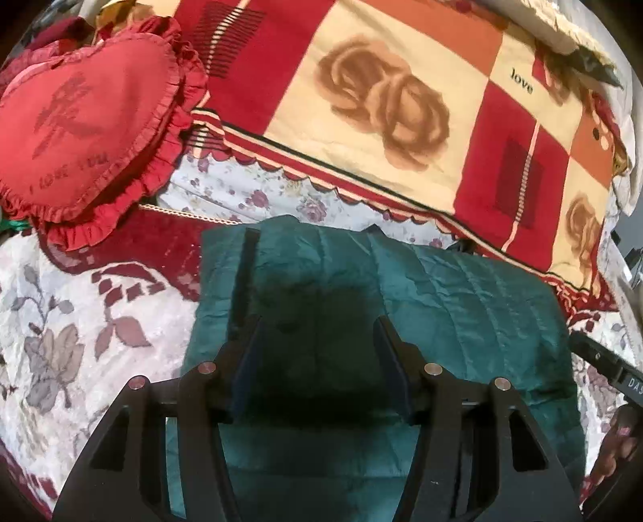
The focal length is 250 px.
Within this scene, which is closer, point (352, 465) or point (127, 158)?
point (352, 465)

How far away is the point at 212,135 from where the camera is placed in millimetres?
281

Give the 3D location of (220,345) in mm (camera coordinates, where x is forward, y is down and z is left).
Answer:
(154, 56, 67)

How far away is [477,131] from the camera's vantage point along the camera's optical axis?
279mm

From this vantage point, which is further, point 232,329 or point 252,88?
point 252,88

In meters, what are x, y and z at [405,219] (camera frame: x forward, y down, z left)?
(0.321, -0.060, -0.119)

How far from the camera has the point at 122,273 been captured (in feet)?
0.786

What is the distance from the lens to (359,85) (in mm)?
266

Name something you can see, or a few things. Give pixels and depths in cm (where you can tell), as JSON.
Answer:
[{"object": "red heart-shaped frilled cushion", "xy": [84, 133]}, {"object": "floral bedspread", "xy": [60, 329]}, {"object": "dark green quilted jacket", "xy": [462, 305], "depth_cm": 17.6}]

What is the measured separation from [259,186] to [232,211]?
0.052m

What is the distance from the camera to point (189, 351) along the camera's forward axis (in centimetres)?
15.5

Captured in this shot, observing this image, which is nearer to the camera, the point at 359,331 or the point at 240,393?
the point at 240,393

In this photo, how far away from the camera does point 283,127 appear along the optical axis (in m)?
0.279

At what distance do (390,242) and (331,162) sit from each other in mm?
140

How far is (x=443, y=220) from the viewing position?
0.314 m

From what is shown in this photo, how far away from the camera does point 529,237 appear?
32.2 centimetres

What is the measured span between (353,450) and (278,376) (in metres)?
0.072

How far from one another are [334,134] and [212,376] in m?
0.300
